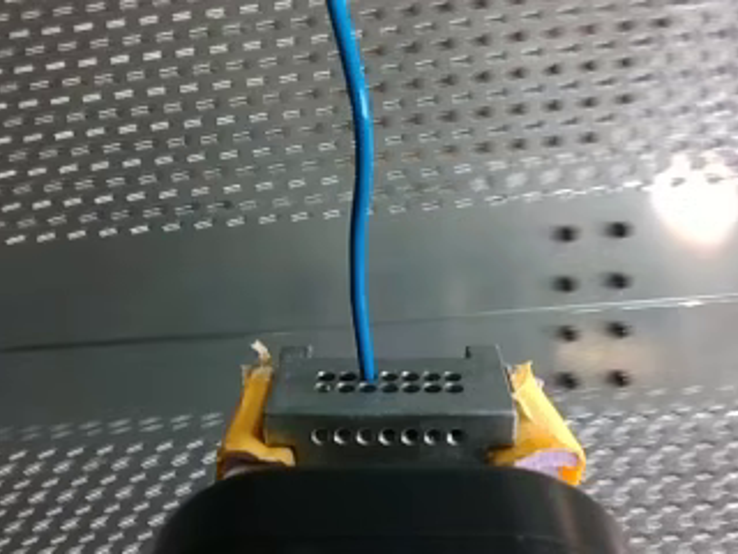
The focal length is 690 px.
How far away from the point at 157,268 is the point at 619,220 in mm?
281

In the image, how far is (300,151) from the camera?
0.42 metres

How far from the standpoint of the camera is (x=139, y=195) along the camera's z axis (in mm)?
430

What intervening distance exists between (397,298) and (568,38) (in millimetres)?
179

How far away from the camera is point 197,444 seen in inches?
17.65

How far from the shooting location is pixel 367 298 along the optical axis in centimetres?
42.7

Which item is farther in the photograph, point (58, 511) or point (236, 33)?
point (58, 511)

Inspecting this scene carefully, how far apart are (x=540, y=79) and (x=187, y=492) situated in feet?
1.11

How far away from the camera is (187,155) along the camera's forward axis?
1.387 ft

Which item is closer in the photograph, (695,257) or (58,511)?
(695,257)

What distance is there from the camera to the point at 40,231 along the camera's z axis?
0.44 meters

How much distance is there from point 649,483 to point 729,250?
0.496 ft

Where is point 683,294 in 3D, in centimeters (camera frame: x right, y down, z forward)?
(18.8, 1.0, 41.3)

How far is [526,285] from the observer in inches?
16.49

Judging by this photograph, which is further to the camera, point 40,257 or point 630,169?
point 40,257

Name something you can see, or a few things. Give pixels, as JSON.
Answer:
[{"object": "blue cable", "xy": [358, 208]}, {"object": "grey multi-hole connector", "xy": [388, 400]}]

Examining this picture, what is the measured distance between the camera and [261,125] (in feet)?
1.37

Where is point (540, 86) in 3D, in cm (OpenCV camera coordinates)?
(9.9, -10.9, 40.3)
